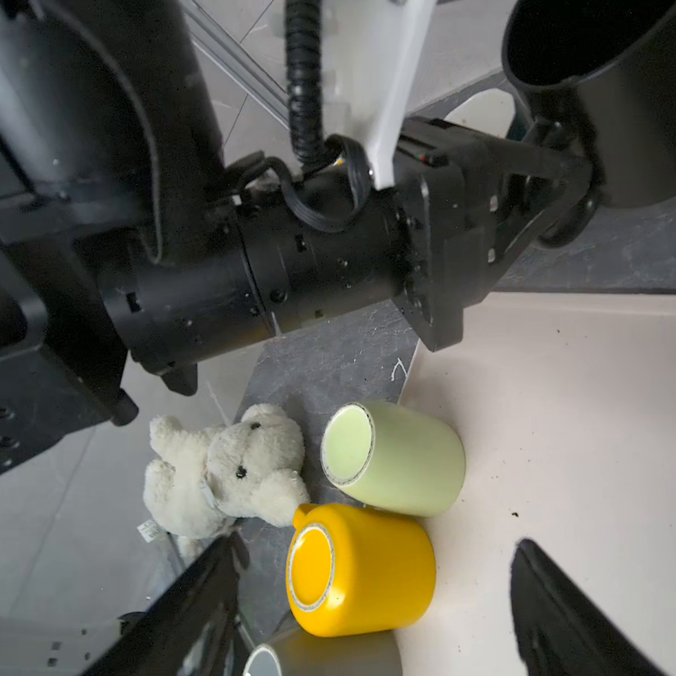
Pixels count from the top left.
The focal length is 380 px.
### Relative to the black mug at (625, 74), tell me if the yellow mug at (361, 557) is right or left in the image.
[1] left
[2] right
[1]

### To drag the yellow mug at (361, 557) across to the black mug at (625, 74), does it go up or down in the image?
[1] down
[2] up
[2]

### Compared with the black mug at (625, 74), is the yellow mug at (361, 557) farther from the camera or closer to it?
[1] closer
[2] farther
[2]

